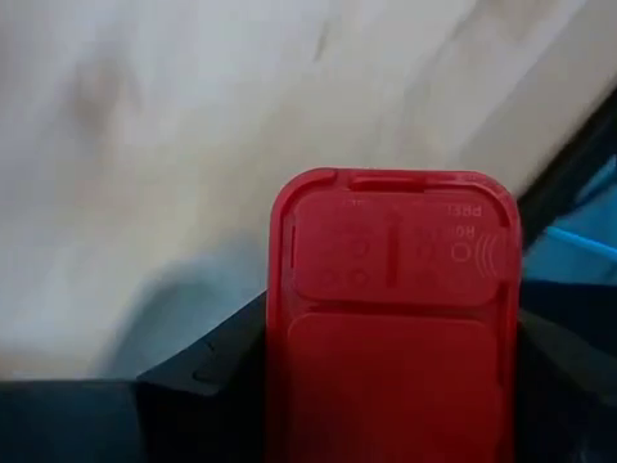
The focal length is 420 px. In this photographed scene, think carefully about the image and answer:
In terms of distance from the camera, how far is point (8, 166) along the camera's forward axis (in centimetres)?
23.1

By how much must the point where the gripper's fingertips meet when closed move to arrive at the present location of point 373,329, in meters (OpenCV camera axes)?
(-0.002, -0.002, -0.030)

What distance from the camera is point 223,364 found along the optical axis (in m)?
0.067

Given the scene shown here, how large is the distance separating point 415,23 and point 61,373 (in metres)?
0.298

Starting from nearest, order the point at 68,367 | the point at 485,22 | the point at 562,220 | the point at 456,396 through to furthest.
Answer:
the point at 456,396
the point at 485,22
the point at 562,220
the point at 68,367

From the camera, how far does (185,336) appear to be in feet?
0.866

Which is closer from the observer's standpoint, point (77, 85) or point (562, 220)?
point (77, 85)

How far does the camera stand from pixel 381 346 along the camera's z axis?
78mm

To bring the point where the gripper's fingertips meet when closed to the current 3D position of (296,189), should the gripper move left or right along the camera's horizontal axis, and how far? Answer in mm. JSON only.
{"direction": "left", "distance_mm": 17}

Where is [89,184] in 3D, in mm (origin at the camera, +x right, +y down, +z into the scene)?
(-121, -26, 235)

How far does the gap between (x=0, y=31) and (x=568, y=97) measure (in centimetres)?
30.3

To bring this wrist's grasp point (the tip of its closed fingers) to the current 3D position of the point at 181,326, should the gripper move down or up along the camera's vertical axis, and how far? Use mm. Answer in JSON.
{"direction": "down", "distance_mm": 39}

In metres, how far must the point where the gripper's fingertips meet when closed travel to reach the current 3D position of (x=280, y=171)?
0.142

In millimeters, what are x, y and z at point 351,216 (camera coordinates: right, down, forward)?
(8, -3, 80)

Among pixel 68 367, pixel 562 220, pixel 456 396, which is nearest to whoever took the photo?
pixel 456 396

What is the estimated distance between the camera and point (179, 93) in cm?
22.3

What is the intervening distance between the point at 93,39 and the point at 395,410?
227 millimetres

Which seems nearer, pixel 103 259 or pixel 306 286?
pixel 306 286

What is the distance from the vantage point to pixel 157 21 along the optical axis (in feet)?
0.698

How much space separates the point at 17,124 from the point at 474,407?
25.3cm

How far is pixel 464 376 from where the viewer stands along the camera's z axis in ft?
0.248

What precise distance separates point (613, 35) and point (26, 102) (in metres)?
0.319

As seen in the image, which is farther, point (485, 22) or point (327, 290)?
point (485, 22)

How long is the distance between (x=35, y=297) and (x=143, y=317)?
2.50 inches

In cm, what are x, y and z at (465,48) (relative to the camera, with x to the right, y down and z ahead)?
(8.5, -9.9, 22.2)

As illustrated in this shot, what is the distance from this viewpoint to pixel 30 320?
0.257 m

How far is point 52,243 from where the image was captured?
244mm
